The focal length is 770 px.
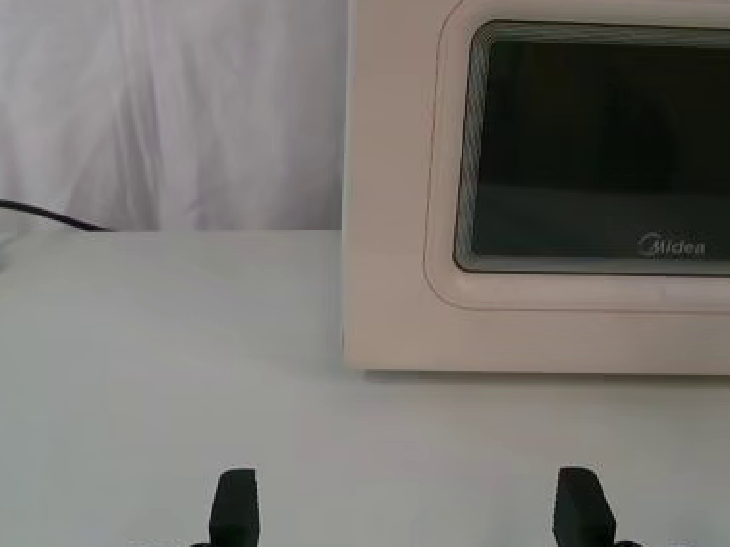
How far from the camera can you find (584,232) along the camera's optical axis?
38.8 centimetres

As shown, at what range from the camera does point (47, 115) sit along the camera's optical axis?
64.9 cm

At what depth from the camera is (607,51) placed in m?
0.345

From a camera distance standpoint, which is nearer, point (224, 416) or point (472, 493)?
point (472, 493)

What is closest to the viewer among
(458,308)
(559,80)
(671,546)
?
(671,546)

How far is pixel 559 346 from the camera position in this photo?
41.0 cm

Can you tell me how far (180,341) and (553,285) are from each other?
225mm

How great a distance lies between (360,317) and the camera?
1.310 ft

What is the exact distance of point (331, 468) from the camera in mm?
364

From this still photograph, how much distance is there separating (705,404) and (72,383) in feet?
1.132

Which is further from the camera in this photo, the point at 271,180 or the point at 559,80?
the point at 271,180

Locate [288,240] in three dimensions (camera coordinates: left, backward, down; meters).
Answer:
(0.061, -0.618, -0.027)

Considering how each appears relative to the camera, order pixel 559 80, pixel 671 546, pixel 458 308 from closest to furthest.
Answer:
pixel 671 546, pixel 559 80, pixel 458 308

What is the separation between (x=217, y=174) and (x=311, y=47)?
14.1 cm

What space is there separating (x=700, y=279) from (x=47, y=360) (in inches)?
14.46

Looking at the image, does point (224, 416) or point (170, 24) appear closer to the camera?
point (224, 416)

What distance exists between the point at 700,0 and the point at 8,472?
1.253 ft

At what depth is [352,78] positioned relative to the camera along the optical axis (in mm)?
344

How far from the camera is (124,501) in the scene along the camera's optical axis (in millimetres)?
344

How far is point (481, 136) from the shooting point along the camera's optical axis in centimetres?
36.2

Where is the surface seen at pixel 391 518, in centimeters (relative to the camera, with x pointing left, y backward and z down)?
(-1.1, -33.5, 10.5)

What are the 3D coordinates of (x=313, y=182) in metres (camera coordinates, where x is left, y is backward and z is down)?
(0.046, -0.690, -0.082)

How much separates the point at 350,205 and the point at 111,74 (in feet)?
1.195
